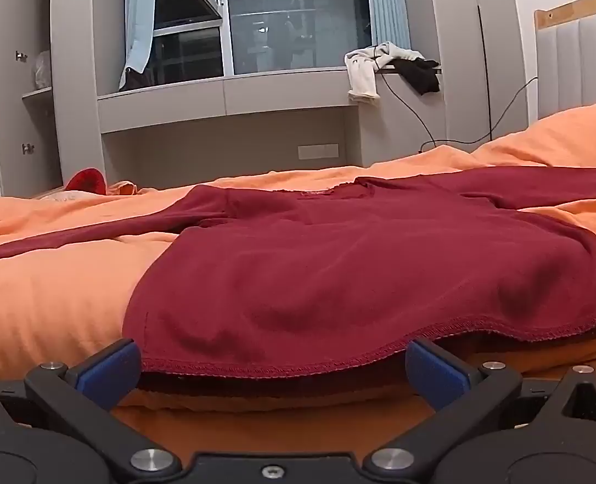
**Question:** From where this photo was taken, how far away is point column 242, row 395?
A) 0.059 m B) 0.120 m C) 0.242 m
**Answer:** C

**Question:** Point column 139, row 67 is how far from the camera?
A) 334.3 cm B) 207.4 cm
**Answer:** B

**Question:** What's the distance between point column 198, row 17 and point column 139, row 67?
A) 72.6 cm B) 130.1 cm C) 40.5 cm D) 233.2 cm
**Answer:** A

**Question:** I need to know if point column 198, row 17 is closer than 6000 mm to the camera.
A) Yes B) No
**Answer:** A

